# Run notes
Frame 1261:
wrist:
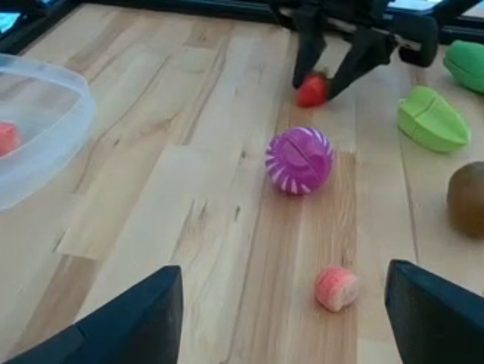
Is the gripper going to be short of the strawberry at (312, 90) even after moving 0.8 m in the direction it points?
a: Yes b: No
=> b: No
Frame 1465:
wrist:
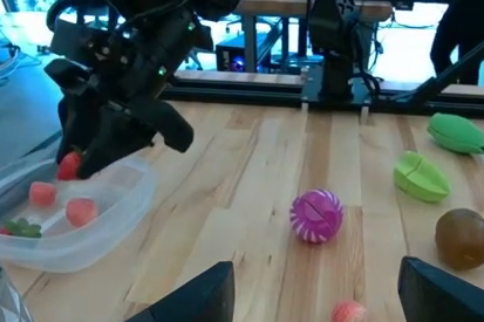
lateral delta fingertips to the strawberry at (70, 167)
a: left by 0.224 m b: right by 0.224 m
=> a: left by 0.224 m
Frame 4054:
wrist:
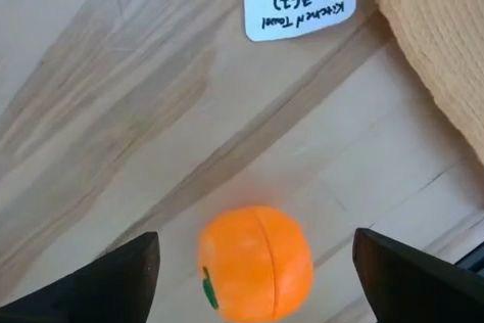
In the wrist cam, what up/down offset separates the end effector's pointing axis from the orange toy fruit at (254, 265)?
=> down by 0.019 m
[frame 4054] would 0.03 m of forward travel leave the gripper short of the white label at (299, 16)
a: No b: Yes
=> b: Yes
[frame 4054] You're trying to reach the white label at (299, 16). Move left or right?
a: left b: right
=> b: right
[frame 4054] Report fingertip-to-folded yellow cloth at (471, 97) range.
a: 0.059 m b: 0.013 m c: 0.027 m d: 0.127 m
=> d: 0.127 m
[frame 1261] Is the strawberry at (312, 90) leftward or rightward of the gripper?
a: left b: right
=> b: right
